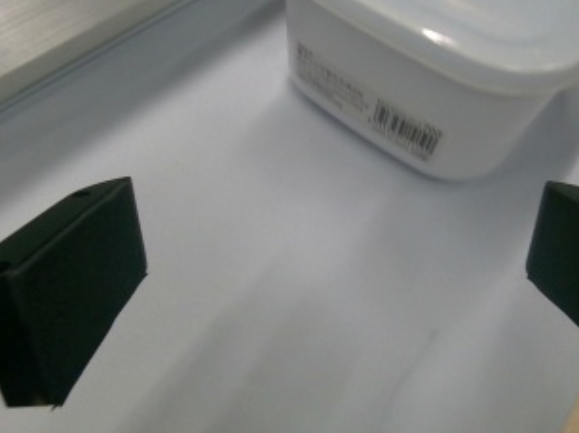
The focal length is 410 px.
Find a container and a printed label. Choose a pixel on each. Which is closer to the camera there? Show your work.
Container: pixel (431, 57), depth: about 12.0 cm
Printed label: pixel (407, 131), depth: about 15.4 cm
Compare the depths: 12.0 < 15.4
Closer to the camera: container
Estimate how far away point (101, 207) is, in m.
0.078
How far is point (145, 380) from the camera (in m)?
0.126
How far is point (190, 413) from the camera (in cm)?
12.2
